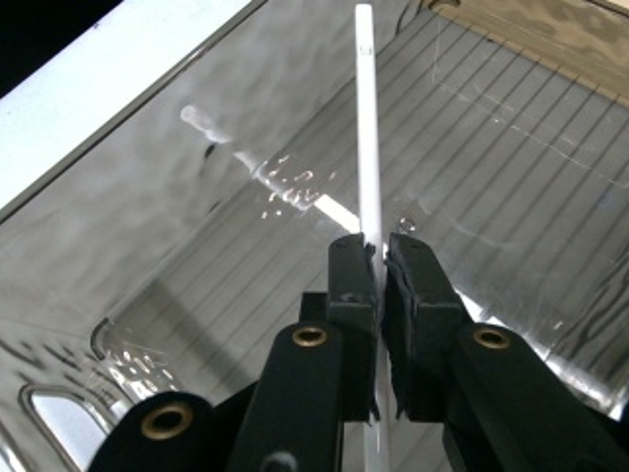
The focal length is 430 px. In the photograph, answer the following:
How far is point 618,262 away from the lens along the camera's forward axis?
0.552 feet

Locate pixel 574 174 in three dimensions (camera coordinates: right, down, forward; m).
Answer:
(0.116, -0.028, 0.185)

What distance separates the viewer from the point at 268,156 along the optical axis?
208 mm

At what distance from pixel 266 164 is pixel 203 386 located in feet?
0.342

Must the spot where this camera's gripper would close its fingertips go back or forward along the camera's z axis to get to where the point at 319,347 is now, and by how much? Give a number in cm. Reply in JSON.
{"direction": "back", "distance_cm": 4.5}

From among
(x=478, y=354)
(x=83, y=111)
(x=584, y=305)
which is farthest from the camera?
(x=83, y=111)

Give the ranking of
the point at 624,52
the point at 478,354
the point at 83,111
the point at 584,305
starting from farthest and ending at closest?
1. the point at 83,111
2. the point at 624,52
3. the point at 584,305
4. the point at 478,354

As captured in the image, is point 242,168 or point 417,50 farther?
point 417,50

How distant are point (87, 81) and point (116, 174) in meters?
0.138

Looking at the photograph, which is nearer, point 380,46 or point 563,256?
point 563,256

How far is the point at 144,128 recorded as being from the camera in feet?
0.481

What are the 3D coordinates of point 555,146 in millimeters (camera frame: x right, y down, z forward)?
(111, -41, 191)

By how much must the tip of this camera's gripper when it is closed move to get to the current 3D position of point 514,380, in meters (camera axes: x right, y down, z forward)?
(0.015, 0.012, -0.053)

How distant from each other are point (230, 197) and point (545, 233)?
14.2 cm

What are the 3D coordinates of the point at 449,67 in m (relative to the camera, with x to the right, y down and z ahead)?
(0.069, -0.086, 0.215)

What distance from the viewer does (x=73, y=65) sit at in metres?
0.258

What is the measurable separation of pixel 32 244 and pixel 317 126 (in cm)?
13.0

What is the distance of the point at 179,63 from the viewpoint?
14.4 cm

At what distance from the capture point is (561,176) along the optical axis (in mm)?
186

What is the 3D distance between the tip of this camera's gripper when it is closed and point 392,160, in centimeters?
10.1

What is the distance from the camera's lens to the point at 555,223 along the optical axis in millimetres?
178

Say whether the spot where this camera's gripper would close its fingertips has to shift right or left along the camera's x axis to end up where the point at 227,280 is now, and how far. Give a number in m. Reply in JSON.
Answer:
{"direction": "left", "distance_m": 0.052}

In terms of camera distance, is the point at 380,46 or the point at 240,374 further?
the point at 380,46

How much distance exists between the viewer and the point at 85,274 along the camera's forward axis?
0.165 metres

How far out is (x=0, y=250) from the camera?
0.436 feet

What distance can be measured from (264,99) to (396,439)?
14.5cm

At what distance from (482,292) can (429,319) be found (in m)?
0.111
